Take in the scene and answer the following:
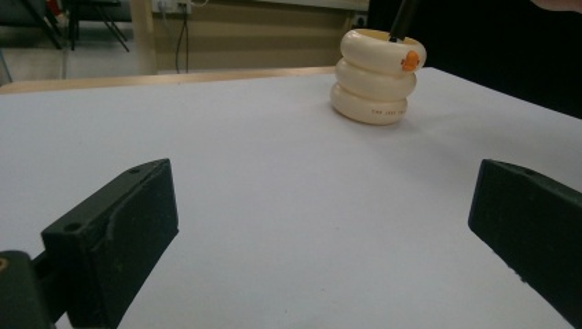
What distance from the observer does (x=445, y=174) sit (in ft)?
0.984

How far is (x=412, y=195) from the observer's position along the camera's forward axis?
0.859 feet

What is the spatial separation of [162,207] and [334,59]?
203.2cm

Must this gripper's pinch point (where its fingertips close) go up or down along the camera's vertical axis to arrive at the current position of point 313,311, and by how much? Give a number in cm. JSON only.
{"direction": "down", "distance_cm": 7.7}

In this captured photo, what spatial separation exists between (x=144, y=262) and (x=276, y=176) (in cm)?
18.6

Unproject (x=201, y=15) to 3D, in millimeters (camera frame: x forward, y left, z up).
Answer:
(1448, 440, 730)

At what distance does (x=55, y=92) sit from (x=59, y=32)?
3609 millimetres

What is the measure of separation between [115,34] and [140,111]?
3.345m

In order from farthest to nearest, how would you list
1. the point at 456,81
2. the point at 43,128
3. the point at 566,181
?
1. the point at 456,81
2. the point at 566,181
3. the point at 43,128

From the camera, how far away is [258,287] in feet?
0.548

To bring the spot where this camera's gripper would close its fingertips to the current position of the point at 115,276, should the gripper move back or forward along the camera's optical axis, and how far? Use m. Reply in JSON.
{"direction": "back", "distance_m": 0.048}

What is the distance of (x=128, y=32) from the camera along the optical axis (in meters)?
3.179

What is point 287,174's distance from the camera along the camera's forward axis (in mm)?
262

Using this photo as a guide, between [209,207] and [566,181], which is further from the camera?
[566,181]

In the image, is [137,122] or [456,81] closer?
[137,122]

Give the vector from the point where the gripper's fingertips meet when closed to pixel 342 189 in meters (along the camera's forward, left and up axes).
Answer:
(0.144, -0.034, -0.019)

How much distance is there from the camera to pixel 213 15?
1.476 m

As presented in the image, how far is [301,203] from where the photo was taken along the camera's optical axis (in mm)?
233

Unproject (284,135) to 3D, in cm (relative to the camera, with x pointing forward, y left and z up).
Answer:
(32.4, 0.7, 3.2)

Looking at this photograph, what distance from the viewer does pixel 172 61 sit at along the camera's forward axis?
4.886ft

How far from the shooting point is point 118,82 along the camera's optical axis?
43.6cm

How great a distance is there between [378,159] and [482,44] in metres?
0.847

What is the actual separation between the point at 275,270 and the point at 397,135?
0.254m

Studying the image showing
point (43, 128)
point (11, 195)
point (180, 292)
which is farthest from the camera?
point (43, 128)

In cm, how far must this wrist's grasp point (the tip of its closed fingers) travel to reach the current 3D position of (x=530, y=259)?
6.7

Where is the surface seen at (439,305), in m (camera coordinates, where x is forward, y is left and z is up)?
(0.173, -0.087, -0.082)
